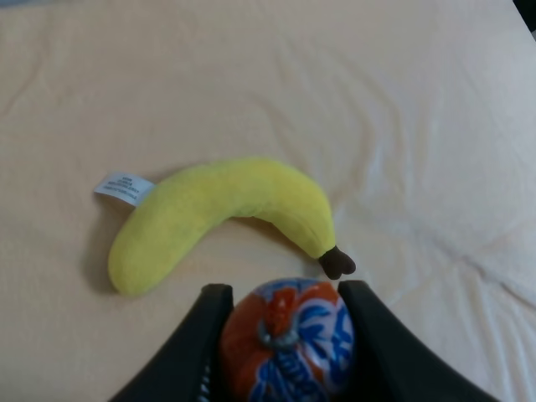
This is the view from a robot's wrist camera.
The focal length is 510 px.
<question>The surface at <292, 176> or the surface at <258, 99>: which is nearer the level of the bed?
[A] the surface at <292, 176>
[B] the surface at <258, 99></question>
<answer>B</answer>
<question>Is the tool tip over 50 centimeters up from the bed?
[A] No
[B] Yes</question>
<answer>A</answer>
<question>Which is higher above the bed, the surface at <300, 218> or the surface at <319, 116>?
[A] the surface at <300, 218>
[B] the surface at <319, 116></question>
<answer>A</answer>
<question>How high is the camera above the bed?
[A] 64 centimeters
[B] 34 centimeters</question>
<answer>B</answer>
